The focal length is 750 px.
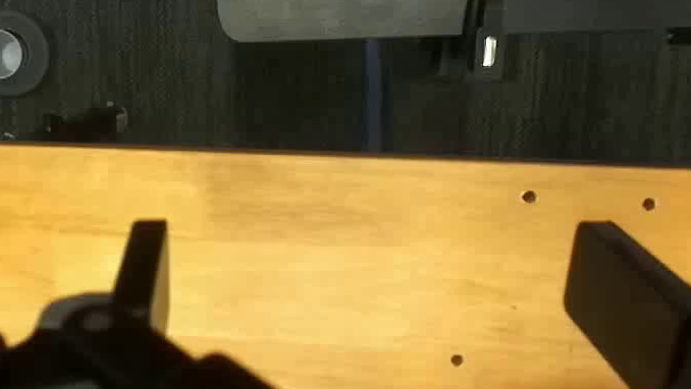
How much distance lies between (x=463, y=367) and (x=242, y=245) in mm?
189

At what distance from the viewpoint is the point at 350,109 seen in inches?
52.79

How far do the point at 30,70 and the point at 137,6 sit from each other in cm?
22.6

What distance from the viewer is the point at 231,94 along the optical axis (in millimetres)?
1331

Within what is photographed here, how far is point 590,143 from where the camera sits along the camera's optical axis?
1359mm

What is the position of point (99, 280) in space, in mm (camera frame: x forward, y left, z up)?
(573, 194, -69)

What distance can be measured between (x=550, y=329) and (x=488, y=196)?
0.363 feet

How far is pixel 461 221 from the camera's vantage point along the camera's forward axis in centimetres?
56.2

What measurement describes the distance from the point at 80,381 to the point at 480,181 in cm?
47.2

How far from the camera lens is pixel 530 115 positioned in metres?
1.347

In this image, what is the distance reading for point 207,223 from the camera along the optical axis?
56.0 cm

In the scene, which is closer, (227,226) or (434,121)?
(227,226)

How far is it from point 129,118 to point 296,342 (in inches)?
34.36

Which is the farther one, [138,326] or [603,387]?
[603,387]

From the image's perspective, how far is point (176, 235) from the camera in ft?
1.845

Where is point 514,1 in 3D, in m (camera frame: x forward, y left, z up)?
(0.525, -0.112, 0.131)

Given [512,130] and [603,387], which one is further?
[512,130]

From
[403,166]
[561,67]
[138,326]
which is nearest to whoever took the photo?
[138,326]

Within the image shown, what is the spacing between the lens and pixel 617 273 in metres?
0.151

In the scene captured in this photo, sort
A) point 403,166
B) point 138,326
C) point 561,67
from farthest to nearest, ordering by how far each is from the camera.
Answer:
point 561,67 > point 403,166 > point 138,326

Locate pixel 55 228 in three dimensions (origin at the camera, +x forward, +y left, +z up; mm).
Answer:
(563, 227, -27)

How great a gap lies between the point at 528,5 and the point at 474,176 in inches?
4.84

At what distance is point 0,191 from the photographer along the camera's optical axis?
55.8 centimetres
